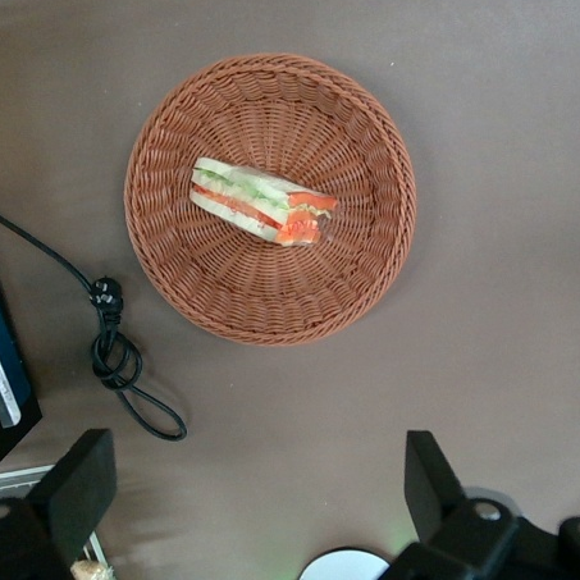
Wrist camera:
To centre the basket @ x=176, y=273 by trimming the frame, which side should I trim, left or right?
Answer:
right
Which would be easier to squeeze onto a nearly full shelf, the basket @ x=176, y=273 or the sandwich?
Answer:
the sandwich
A case fits the sandwich snugly. Would there be room to spare if the basket @ x=176, y=273 were put in it instead?
Answer:
no
In a 1x2 grid whose cells are indexed by increasing x, which cell contains the basket @ x=176, y=273, column 1 or column 0?
Answer:
column 0
